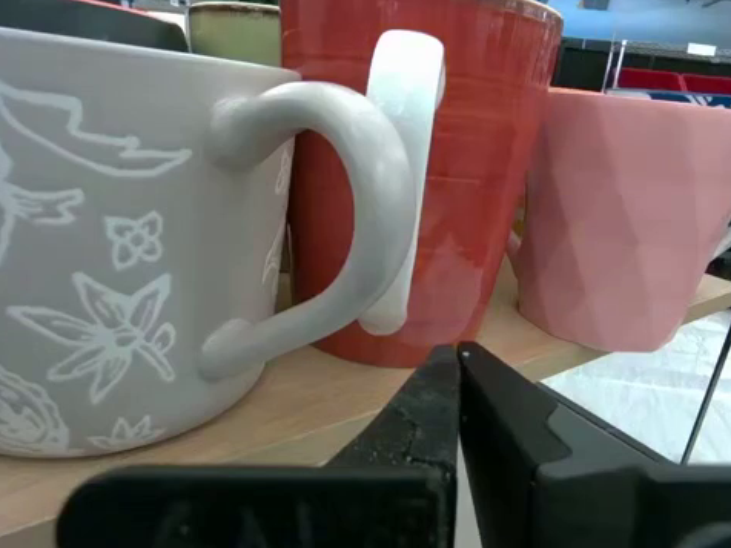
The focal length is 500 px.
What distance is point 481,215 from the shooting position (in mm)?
159

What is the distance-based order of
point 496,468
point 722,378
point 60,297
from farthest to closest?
1. point 722,378
2. point 60,297
3. point 496,468

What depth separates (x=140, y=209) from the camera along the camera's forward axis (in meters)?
0.097

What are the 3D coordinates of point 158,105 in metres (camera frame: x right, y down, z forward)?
(-0.037, -0.030, 0.092)

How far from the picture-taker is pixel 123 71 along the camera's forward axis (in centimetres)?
8.7

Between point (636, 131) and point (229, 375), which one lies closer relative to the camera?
point (229, 375)

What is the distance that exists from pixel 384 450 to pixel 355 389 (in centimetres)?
9.7

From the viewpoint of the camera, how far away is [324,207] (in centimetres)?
15.8

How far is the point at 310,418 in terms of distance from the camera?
141 millimetres

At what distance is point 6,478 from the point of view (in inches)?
4.42

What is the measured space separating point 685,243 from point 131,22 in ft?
0.712

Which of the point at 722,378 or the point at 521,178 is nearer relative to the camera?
the point at 521,178

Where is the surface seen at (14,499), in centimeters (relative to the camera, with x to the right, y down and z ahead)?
(-7.2, 4.7, 10.7)

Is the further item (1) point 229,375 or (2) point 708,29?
(2) point 708,29

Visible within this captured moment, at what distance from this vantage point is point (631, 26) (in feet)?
13.826

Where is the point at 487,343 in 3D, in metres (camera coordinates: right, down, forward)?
(0.049, 0.028, 0.196)

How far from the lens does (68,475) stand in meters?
0.114

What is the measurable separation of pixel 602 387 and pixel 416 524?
1.573ft

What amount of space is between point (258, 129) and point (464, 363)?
5.9 cm

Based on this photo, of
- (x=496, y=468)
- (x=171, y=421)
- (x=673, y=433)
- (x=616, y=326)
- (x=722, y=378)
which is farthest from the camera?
(x=722, y=378)

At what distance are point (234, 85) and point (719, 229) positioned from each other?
185 millimetres

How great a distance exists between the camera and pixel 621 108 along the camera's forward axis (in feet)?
0.549
